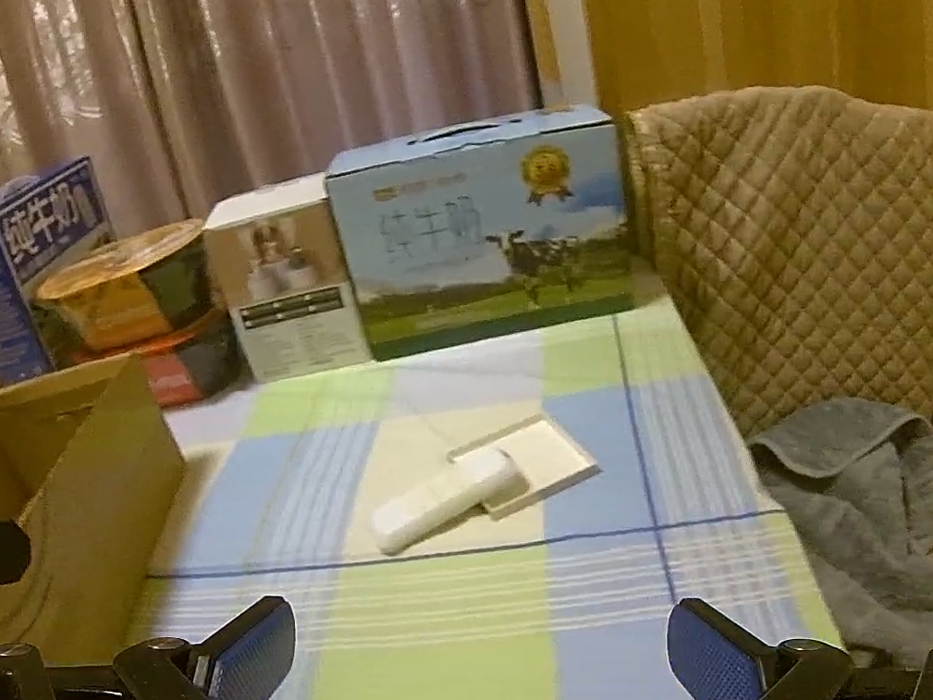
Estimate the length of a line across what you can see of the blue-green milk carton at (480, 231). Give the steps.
Real size ≈ 27.9 cm
Edge pixels: (345, 261), (628, 199)
Size in pixels = sqrt((628 - 345)^2 + (261 - 199)^2) = 290 px
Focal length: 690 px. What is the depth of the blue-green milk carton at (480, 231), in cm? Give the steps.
Depth = focal length * real size / size in pixels = 690 * 27.9 / 290 = 66.4 cm
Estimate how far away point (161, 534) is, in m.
0.54
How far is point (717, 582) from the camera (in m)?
0.41
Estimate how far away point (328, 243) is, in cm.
63.3
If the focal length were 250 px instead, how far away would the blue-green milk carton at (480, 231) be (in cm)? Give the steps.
Depth = focal length * real size / size in pixels = 250 * 27.9 / 290 = 24.1 cm
